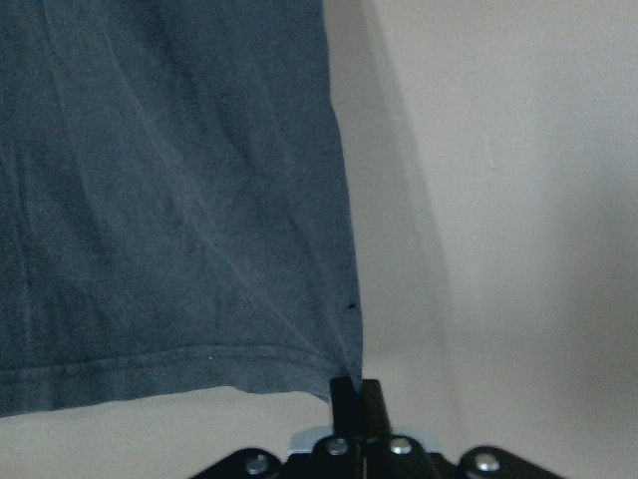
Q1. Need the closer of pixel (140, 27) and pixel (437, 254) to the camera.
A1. Pixel (140, 27) is closer to the camera.

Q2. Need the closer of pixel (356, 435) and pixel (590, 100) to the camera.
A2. Pixel (356, 435) is closer to the camera.

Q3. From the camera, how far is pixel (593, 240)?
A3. 241 mm or so.

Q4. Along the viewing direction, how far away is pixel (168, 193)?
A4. Maybe 218 mm.

